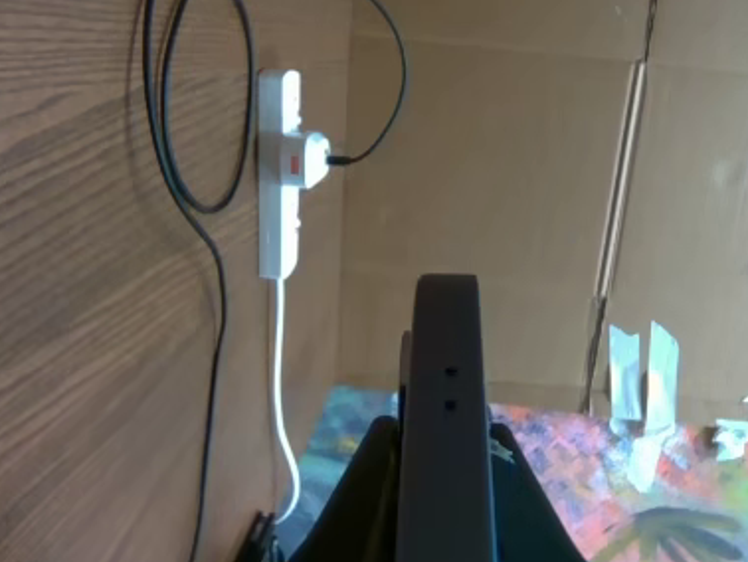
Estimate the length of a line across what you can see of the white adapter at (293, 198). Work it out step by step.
Actual span ≈ 19.9 cm
Endpoints: (293, 72), (293, 268)
Apparent span = 268 - 72 = 196 px
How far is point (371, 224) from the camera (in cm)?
104.2
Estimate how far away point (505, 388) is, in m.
1.11
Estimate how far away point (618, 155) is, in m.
0.98
